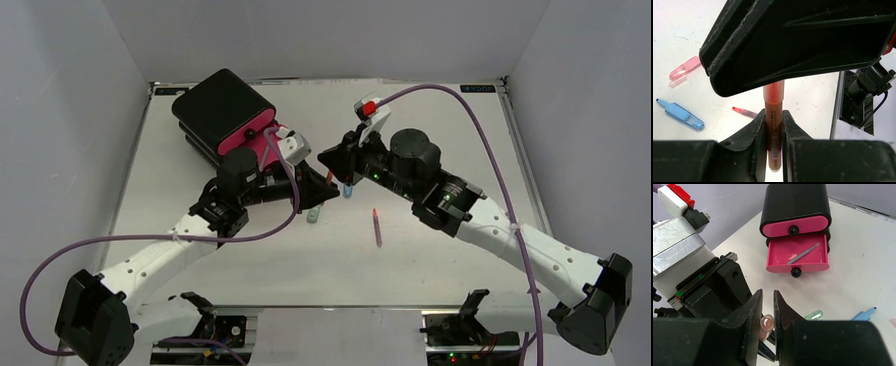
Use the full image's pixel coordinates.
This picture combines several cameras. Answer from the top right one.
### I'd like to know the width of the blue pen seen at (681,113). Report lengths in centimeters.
I'd estimate 2.8cm.

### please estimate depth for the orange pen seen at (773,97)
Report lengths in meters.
Roughly 0.100m from the viewpoint.

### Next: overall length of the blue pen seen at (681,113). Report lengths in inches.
Around 4.6in long.

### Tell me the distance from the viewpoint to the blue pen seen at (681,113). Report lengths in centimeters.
The blue pen seen at (681,113) sits about 34.9cm away.

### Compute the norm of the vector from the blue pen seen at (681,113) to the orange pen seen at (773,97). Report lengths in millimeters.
approx 324mm

